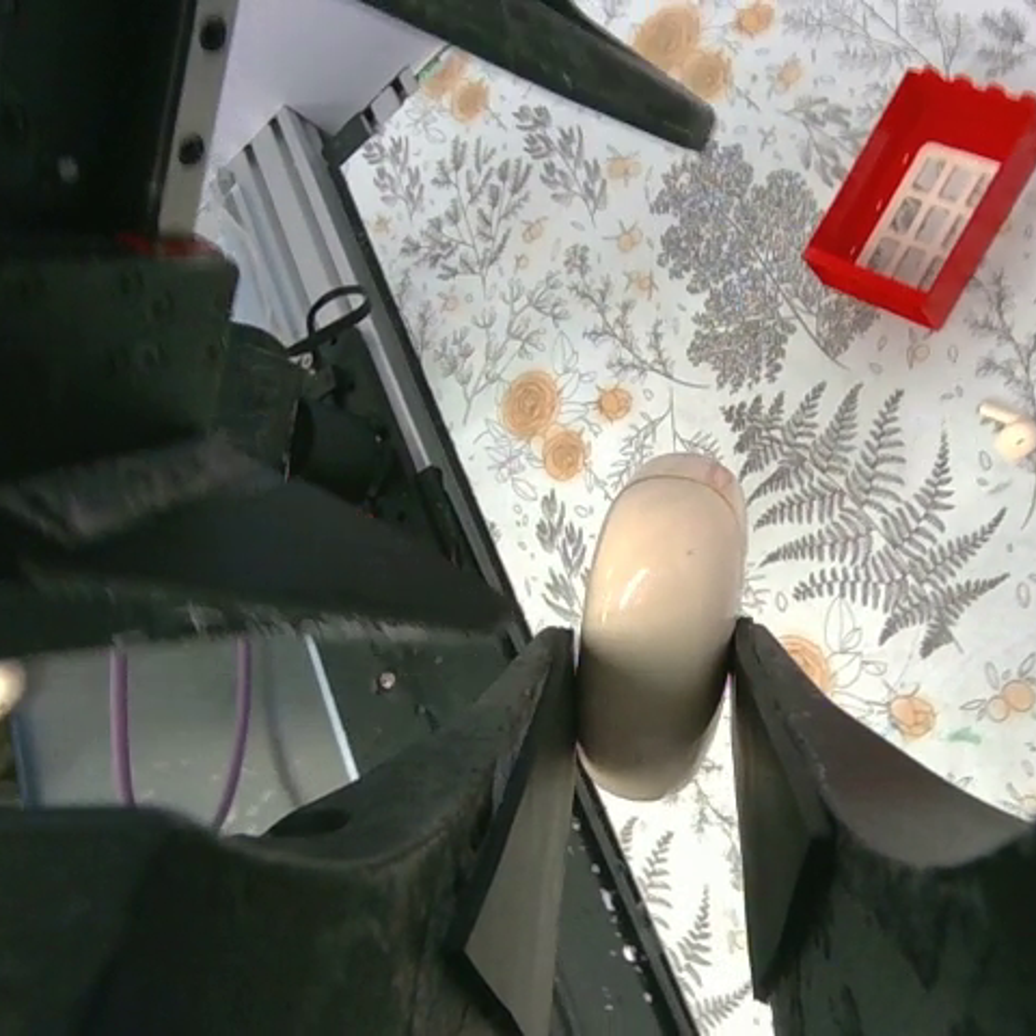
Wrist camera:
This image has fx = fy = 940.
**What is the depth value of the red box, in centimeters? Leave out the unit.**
41.6

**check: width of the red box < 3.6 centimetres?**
No.

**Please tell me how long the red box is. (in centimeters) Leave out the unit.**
10.3

